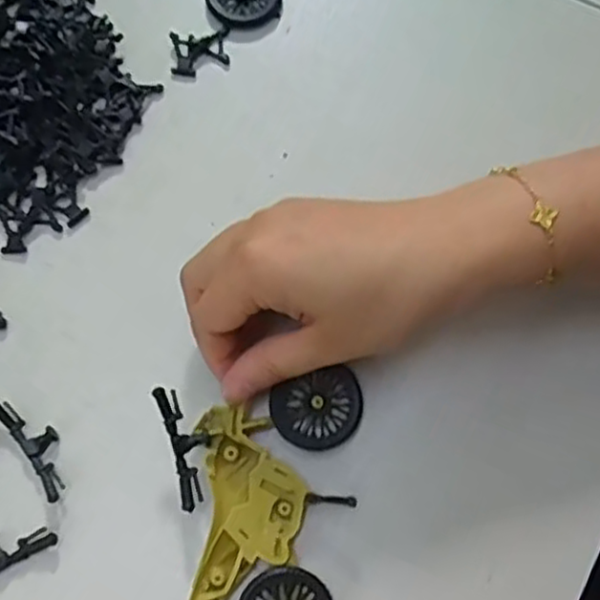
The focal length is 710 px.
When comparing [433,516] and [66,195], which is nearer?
[433,516]

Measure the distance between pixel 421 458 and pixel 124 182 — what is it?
0.184 m

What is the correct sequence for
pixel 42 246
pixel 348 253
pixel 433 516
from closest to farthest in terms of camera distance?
1. pixel 348 253
2. pixel 433 516
3. pixel 42 246

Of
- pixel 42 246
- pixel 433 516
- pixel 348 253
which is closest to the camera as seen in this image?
pixel 348 253

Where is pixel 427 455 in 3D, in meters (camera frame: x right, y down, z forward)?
(0.054, 0.065, 0.301)

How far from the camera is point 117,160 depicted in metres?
0.336

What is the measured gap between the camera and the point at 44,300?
1.054 ft

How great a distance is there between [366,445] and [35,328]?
0.508 feet

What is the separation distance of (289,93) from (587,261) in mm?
166

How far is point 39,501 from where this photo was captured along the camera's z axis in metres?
0.293

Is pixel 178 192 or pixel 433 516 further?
pixel 178 192

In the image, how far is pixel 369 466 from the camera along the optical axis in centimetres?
29.9

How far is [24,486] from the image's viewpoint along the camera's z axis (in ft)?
0.969

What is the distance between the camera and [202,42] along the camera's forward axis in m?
0.349

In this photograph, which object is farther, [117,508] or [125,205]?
[125,205]

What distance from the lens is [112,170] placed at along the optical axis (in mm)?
335

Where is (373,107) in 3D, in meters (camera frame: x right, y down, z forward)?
(0.038, -0.101, 0.374)

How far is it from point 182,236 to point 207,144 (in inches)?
1.92

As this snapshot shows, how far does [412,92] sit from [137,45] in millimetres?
145

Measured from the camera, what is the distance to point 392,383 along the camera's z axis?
1.004 ft

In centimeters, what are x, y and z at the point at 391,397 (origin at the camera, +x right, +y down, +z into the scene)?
(3.9, 4.2, 30.5)

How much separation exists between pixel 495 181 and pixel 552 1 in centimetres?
14.9

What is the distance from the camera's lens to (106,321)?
319mm
